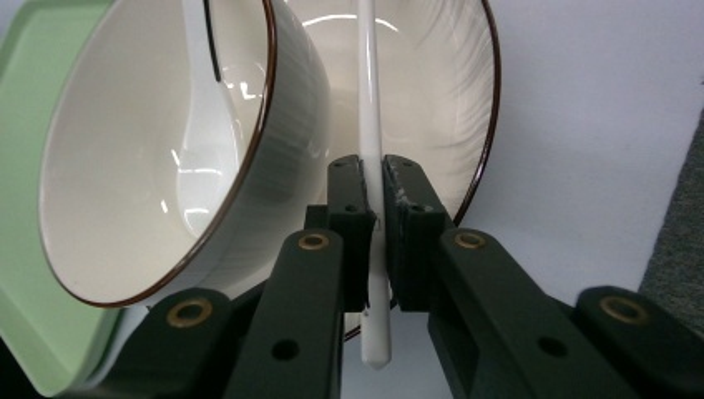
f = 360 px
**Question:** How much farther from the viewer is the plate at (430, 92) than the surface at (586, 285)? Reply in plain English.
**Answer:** by 29 mm

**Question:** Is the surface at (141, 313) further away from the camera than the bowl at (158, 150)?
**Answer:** Yes.

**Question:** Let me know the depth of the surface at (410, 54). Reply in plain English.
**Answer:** The camera is 146 mm from the surface at (410, 54).

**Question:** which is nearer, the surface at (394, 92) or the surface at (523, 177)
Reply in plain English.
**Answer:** Going with the surface at (523, 177).

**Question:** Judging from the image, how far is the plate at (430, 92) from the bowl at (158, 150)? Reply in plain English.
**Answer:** It's about 118 mm.

